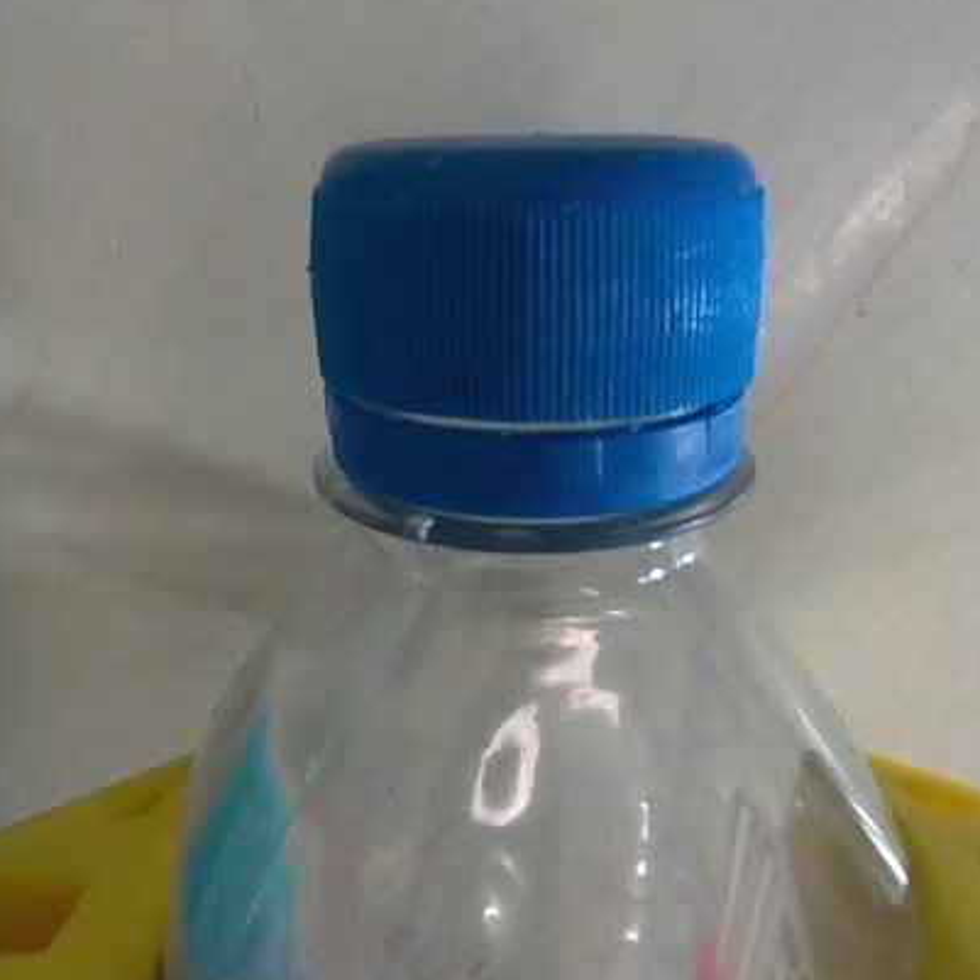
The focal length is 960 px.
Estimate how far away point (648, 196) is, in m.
0.064
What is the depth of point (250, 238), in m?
0.090
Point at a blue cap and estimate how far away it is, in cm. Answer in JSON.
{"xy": [538, 318], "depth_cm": 6.4}
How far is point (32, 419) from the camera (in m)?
0.094
